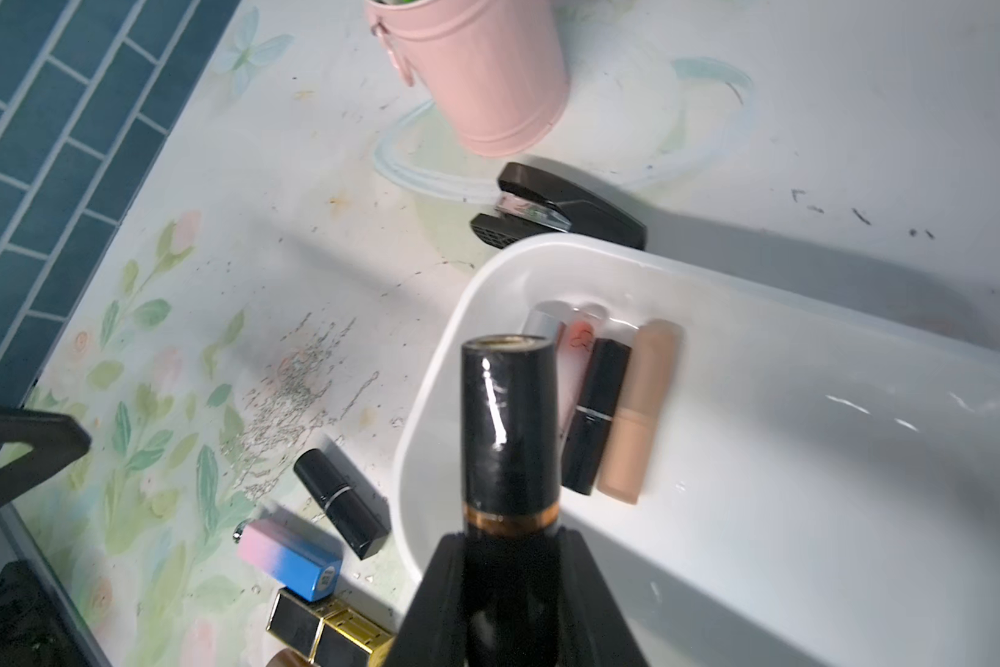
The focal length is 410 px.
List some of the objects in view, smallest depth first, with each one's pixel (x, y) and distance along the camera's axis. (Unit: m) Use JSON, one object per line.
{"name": "black and gold lipstick", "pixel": [511, 478], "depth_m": 0.076}
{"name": "beige lipstick tube", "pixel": [646, 383], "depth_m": 0.214}
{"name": "pink lip gloss tube", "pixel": [574, 349], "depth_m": 0.234}
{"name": "black and gold lipstick", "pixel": [327, 631], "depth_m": 0.235}
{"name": "black stapler", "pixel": [532, 201], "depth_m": 0.263}

